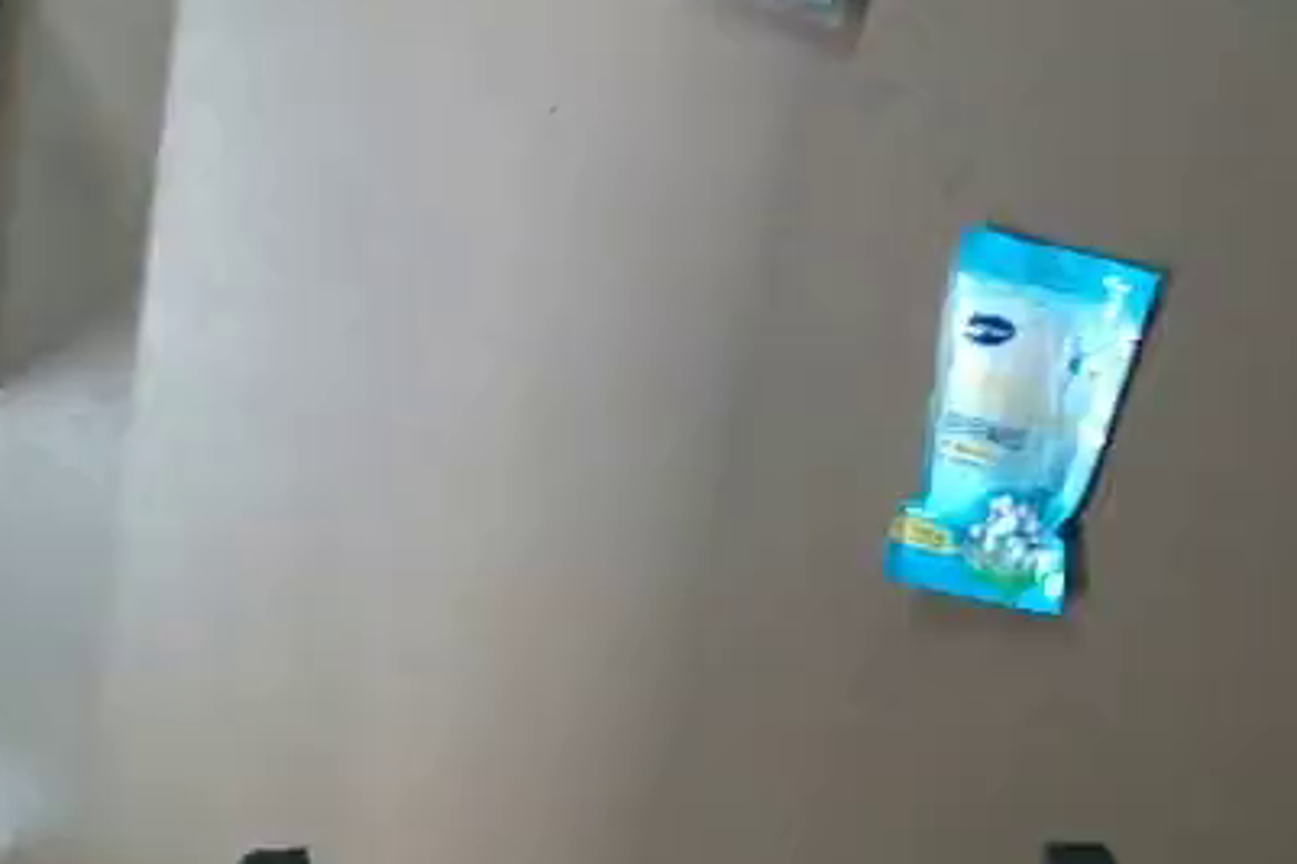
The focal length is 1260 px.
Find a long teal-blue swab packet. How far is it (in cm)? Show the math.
Pixel: (1046, 325)
Endpoints: (977, 598), (1065, 246)
Size in the image = sqrt((1065 - 977)**2 + (598 - 246)**2) = 363 px
Real size ~ 17.3 cm
Depth = focal length * real size / size in the image = 1260 * 17.3 / 363 = 60.0 cm
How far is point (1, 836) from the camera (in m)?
0.70
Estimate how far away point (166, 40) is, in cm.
59.5
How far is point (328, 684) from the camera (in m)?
0.67
